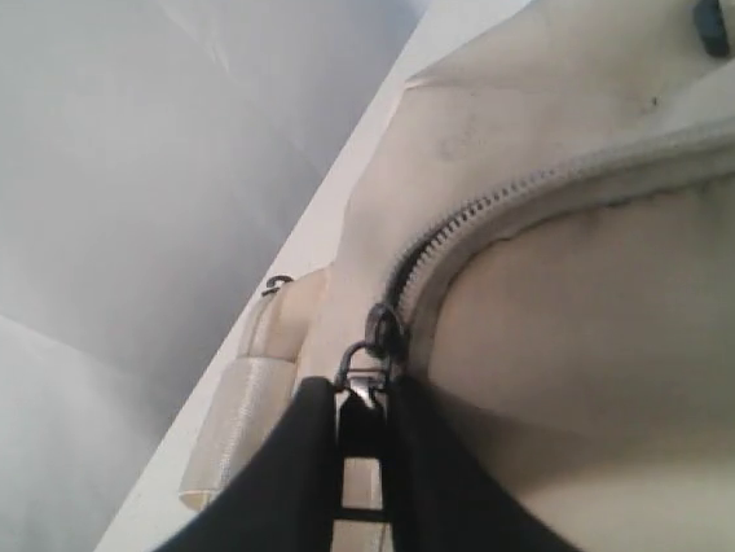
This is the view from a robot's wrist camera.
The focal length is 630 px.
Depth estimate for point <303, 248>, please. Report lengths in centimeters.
Maybe 50.8 cm.
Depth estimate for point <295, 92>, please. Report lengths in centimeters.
Maybe 59.4 cm.
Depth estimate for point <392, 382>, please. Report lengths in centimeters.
Maybe 11.3 cm.
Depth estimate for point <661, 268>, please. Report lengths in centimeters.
Maybe 11.9 cm.
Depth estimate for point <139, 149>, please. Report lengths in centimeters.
Maybe 48.5 cm.
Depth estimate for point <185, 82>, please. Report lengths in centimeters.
Maybe 50.5 cm.
